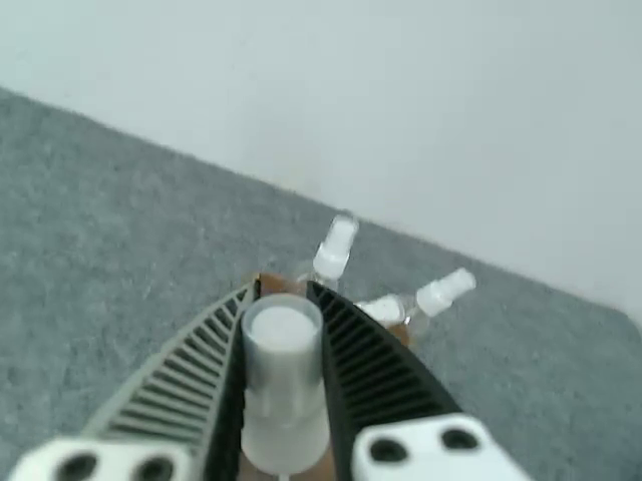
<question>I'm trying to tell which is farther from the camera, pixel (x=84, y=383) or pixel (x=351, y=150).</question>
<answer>pixel (x=351, y=150)</answer>
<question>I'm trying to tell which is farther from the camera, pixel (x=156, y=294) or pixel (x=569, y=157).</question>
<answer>pixel (x=569, y=157)</answer>
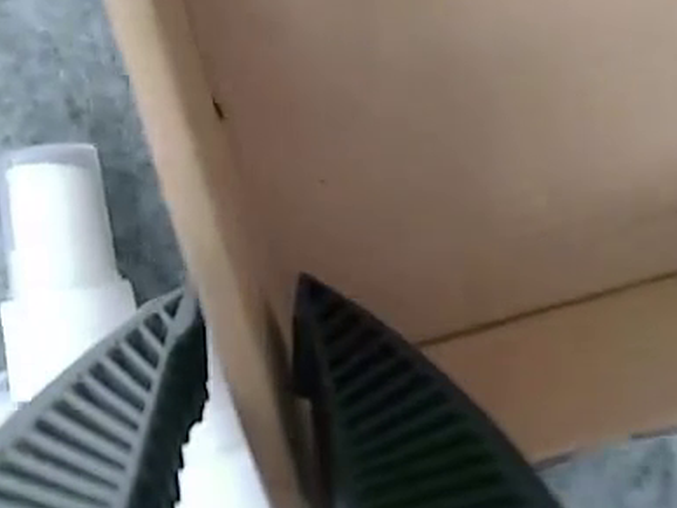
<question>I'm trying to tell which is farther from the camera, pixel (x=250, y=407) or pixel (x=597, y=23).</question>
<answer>pixel (x=597, y=23)</answer>
